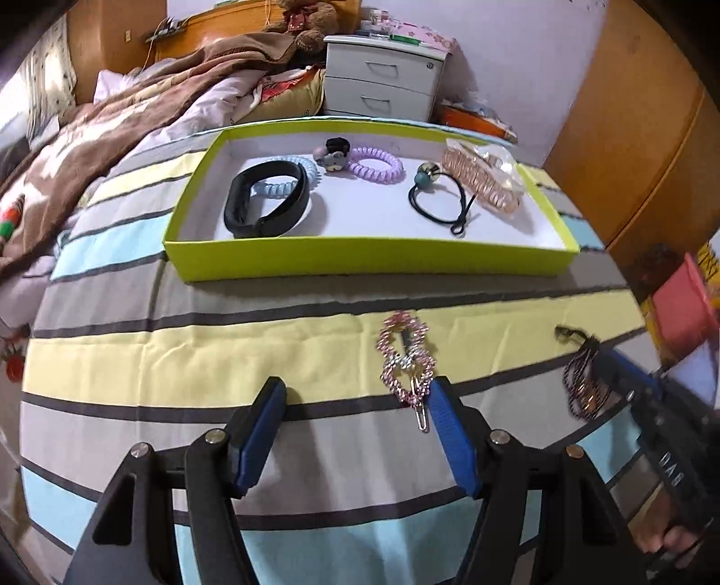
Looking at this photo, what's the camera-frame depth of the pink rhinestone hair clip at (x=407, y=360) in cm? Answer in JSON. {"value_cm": 13.4}
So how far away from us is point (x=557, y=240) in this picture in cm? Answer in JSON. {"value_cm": 17.7}
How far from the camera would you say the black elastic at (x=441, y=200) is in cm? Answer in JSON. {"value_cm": 20.3}
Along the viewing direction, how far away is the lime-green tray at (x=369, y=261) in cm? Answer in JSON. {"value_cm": 14.6}
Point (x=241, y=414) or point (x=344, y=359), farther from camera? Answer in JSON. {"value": "point (x=344, y=359)"}
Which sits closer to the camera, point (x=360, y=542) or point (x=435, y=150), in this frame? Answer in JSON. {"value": "point (x=360, y=542)"}
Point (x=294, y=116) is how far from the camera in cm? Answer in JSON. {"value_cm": 72.4}
